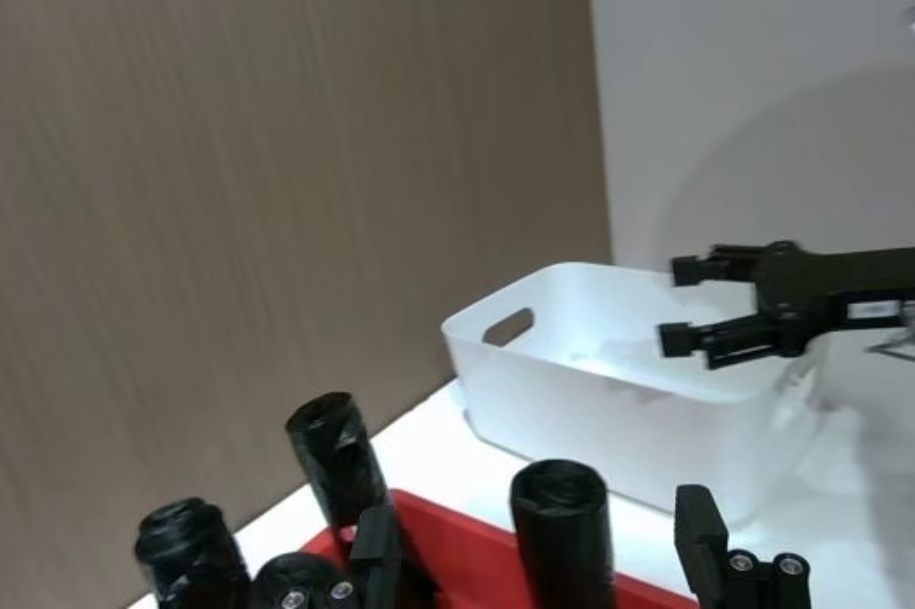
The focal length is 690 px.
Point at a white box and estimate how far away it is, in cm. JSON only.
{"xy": [580, 389], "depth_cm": 52.9}
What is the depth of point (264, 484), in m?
0.587
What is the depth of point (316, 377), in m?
0.618
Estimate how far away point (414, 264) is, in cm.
69.8
